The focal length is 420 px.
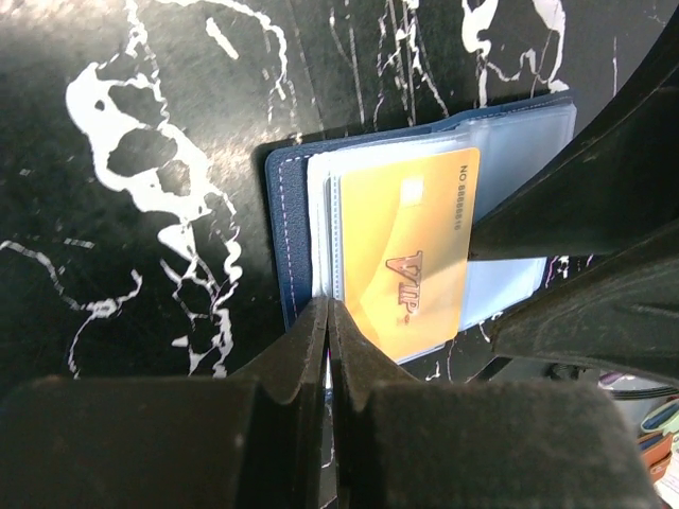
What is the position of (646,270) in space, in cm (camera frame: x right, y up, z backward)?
(8.1, -0.3, -10.5)

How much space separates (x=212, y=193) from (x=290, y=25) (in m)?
0.052

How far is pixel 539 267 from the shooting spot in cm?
21.7

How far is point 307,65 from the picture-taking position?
12.2cm

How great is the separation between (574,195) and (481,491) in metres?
0.151

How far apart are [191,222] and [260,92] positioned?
41mm

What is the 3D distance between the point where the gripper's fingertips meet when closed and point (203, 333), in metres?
0.043

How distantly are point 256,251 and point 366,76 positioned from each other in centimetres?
6.7

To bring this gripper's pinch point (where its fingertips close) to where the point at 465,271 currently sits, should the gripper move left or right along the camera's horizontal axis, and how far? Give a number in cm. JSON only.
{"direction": "right", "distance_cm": 5.7}

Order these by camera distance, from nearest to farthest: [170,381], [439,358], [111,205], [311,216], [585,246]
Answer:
[170,381] < [111,205] < [311,216] < [585,246] < [439,358]

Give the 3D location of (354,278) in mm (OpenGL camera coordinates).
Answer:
(8, -7, -147)

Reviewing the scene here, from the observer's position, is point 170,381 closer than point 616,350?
Yes

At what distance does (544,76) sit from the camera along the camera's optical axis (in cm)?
18.5

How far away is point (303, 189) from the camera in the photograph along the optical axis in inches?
5.02

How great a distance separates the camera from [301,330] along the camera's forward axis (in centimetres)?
10.7

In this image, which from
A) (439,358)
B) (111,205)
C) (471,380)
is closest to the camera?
(111,205)

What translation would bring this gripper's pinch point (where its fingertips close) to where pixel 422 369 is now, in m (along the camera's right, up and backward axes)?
(0.048, -0.038, -0.059)

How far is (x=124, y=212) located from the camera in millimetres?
107

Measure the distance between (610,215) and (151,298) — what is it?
0.537ft

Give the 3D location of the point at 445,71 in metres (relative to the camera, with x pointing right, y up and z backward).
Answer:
(0.042, 0.068, -0.151)

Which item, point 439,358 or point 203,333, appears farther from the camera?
point 439,358

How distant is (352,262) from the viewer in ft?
0.470

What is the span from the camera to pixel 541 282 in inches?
9.65

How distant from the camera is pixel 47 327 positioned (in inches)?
4.17

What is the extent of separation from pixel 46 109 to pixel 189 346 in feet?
0.246

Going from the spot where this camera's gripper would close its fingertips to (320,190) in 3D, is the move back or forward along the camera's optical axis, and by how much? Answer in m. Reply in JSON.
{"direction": "back", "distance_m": 0.021}
